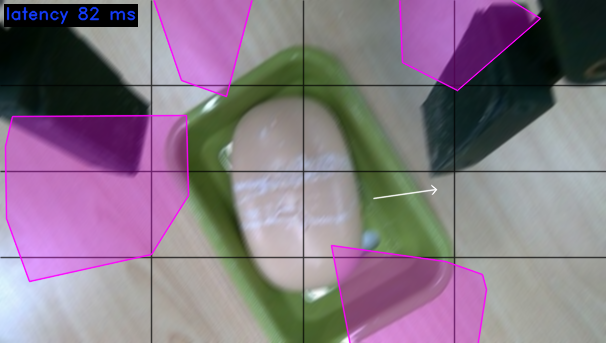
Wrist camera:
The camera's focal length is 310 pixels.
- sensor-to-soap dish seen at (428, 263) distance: 14.1 cm.
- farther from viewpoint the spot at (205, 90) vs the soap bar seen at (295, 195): The spot at (205, 90).
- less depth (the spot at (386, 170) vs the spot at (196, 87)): The spot at (386, 170).
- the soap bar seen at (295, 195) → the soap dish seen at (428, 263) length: 6.9 cm.
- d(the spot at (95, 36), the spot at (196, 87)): 6.8 cm.
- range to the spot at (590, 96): 16.2 cm.
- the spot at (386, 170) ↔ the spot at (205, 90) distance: 11.1 cm.
